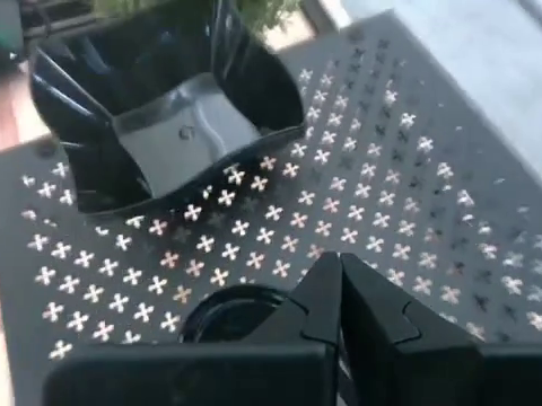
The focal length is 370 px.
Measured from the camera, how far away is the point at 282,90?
0.149 m

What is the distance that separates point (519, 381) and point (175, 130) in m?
0.165

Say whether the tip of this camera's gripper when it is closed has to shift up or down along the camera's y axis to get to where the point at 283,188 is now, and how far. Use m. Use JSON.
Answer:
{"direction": "up", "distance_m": 0.025}

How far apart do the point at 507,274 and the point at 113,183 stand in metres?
0.163

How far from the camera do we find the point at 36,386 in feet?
0.460

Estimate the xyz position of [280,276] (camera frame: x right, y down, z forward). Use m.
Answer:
(0.004, 0.030, 0.148)

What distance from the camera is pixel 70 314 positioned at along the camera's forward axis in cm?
15.0

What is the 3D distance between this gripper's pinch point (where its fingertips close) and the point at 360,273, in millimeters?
20

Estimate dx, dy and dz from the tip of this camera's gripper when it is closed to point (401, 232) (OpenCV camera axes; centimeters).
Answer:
(3.4, -0.7, 4.2)

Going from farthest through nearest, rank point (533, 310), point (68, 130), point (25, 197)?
point (25, 197) → point (68, 130) → point (533, 310)

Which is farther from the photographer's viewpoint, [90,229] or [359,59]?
[359,59]

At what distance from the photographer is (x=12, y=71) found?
423 mm

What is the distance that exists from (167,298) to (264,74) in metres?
0.099

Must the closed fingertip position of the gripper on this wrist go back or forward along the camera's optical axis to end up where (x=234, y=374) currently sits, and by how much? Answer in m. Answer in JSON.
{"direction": "back", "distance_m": 0.071}

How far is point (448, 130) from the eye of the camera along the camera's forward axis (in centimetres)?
16.8

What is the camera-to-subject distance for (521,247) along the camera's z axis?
0.142 m

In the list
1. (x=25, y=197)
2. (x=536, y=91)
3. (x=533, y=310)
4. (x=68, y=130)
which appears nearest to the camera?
(x=533, y=310)

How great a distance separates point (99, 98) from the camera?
0.558 ft

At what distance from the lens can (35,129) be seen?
0.393 m

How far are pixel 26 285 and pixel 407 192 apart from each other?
0.163 metres

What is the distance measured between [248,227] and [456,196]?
3.61 inches

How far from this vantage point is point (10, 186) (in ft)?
0.583

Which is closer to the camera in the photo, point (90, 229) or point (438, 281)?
point (438, 281)

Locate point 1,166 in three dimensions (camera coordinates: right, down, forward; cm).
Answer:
(-12.5, -1.7, 18.3)

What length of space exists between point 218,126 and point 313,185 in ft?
0.171

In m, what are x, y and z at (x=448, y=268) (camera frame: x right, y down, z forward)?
(0.072, 0.027, 0.142)

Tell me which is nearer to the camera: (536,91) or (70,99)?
(70,99)
